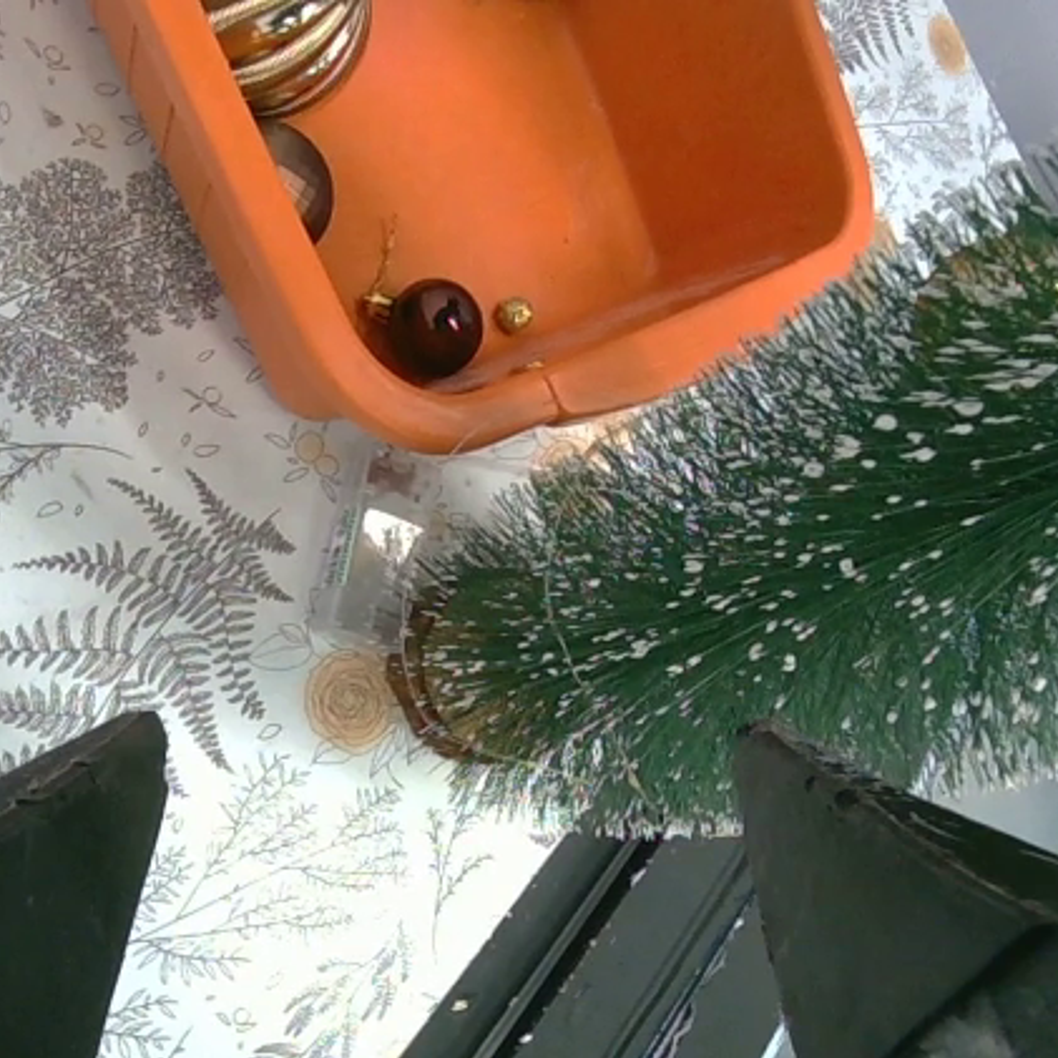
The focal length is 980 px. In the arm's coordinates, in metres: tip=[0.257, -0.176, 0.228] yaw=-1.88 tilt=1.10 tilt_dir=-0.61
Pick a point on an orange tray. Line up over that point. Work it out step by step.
Orange tray: pixel (639, 169)
Where the gripper would land: (120, 746)
Error right in the picture ≈ 0.213 m
Error up in the picture ≈ 0.275 m
Picture right, in the arm's axes = (cos(yaw), sin(yaw)) = (cos(-1.88), sin(-1.88)) = (-0.304, -0.953)
Picture up, in the arm's axes = (-sin(yaw), cos(yaw)) = (0.953, -0.304)
Move = error right · picture right + error up · picture up = 0.213 · (-0.304, -0.953) + 0.275 · (0.953, -0.304) = (0.197, -0.287) m
Goal = tip + move = (0.257, -0.176) + (0.197, -0.287) = (0.454, -0.463) m
Distance to move = √(0.197² + (-0.287)²) = 0.348 m
Lined up to begin with (within 0.02 m)? 0.348 ≥ 0.02, so no
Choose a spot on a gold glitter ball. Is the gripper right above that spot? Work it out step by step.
Gold glitter ball: pixel (511, 312)
Where the gripper would land: (120, 746)
Error right in the picture ≈ 0.147 m
Error up in the picture ≈ 0.189 m
Picture right, in the arm's axes = (cos(yaw), sin(yaw)) = (cos(-1.88), sin(-1.88)) = (-0.304, -0.953)
Picture up, in the arm's axes = (-sin(yaw), cos(yaw)) = (0.953, -0.304)
Move = error right · picture right + error up · picture up = 0.147 · (-0.304, -0.953) + 0.189 · (0.953, -0.304) = (0.135, -0.198) m
Goal = tip + move = (0.257, -0.176) + (0.135, -0.198) = (0.392, -0.374) m
Distance to move = √(0.135² + (-0.198)²) = 0.240 m
Lined up (within 0.02 m)? 0.240 ≥ 0.02, so no
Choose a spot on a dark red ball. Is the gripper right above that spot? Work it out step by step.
Dark red ball: pixel (433, 327)
Where the gripper would land: (120, 746)
Error right in the picture ≈ 0.096 m
Error up in the picture ≈ 0.160 m
Picture right, in the arm's axes = (cos(yaw), sin(yaw)) = (cos(-1.88), sin(-1.88)) = (-0.304, -0.953)
Picture up, in the arm's axes = (-sin(yaw), cos(yaw)) = (0.953, -0.304)
Move = error right · picture right + error up · picture up = 0.096 · (-0.304, -0.953) + 0.160 · (0.953, -0.304) = (0.123, -0.140) m
Goal = tip + move = (0.257, -0.176) + (0.123, -0.140) = (0.380, -0.316) m
Distance to move = √(0.123² + (-0.140)²) = 0.186 m
Lined up (within 0.02 m)? 0.186 ≥ 0.02, so no
